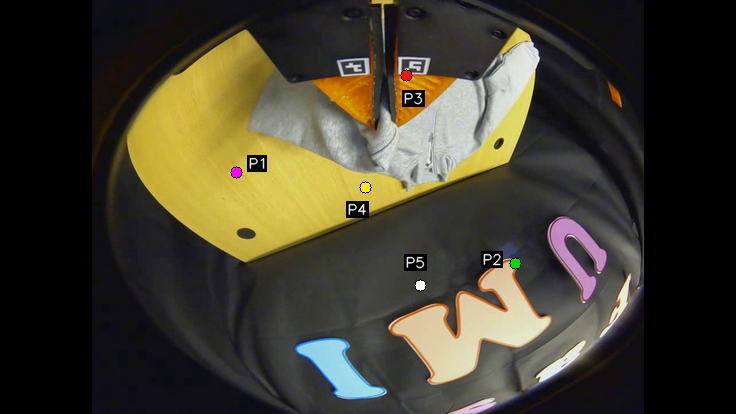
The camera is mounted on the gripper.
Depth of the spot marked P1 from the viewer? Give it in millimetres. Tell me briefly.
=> Somewhere near 302 millimetres.
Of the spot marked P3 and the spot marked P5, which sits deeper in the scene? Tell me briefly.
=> The spot marked P5, I'd say.
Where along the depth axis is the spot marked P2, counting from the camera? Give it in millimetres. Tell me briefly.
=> That's 360 millimetres.
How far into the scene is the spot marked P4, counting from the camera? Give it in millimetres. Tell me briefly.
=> 475 millimetres.
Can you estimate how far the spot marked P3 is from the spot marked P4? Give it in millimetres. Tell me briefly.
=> Around 409 millimetres.
